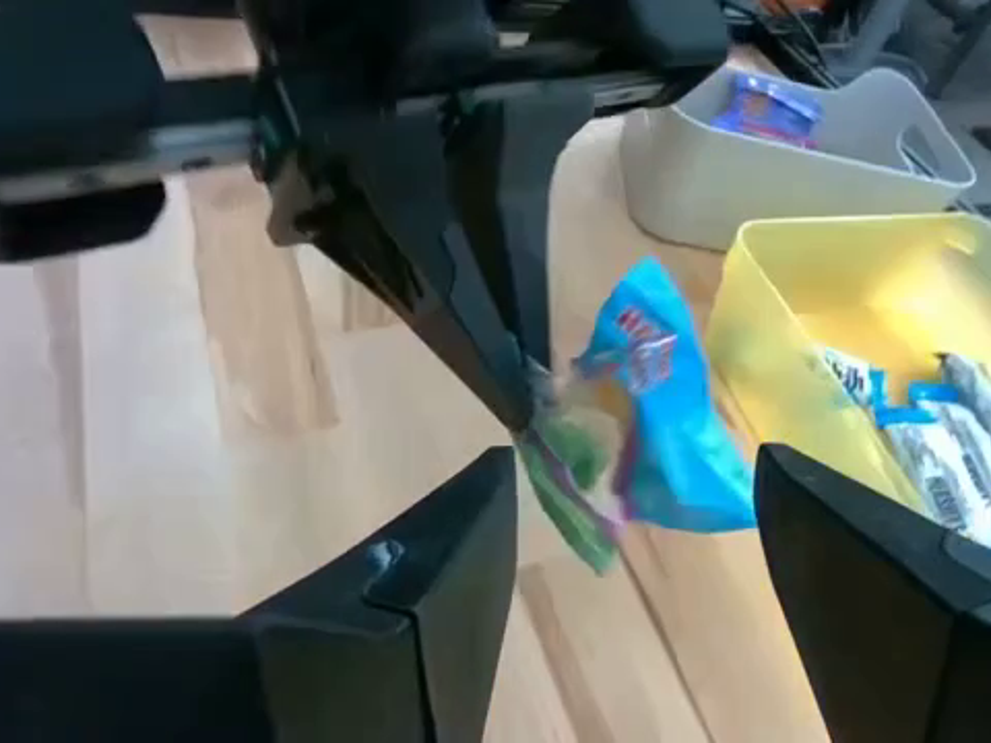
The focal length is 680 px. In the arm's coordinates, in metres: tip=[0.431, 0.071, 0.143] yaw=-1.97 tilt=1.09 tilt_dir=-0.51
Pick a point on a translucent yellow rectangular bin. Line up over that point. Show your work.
Translucent yellow rectangular bin: pixel (886, 287)
Where the gripper would land: (524, 719)
Offset right in the picture ≈ 0.207 m
Offset up in the picture ≈ 0.250 m
Picture right, in the arm's axes = (cos(yaw), sin(yaw)) = (cos(-1.97), sin(-1.97)) = (-0.389, -0.921)
Picture up, in the arm's axes = (-sin(yaw), cos(yaw)) = (0.921, -0.389)
Move = offset right · picture right + offset up · picture up = 0.207 · (-0.389, -0.921) + 0.250 · (0.921, -0.389) = (0.150, -0.288) m
Target = tip + move = (0.431, 0.071) + (0.150, -0.288) = (0.581, -0.217) m
Length of the move = √(0.150² + (-0.288)²) = 0.325 m
Lined up before the move (within 0.02 m)? 0.325 ≥ 0.02, so no
